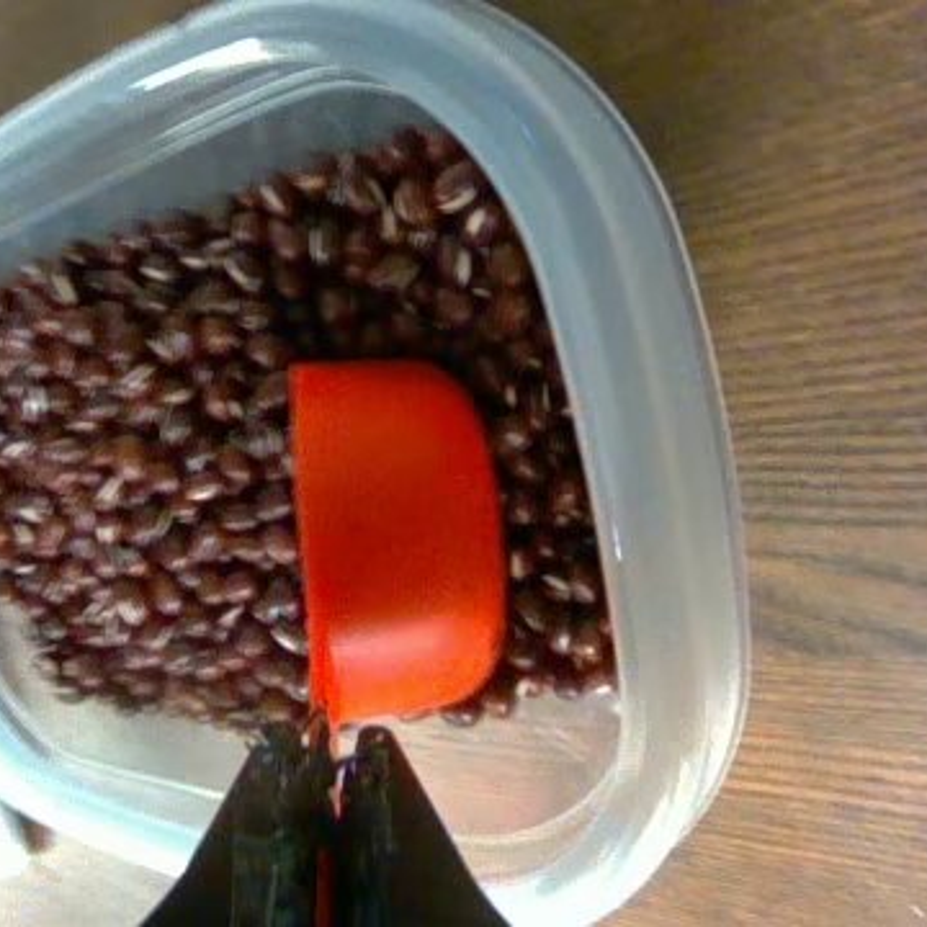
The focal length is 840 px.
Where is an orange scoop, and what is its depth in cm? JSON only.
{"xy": [392, 464], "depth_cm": 11.4}
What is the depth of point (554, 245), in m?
0.074
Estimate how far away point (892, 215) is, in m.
0.120
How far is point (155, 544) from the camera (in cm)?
15.2
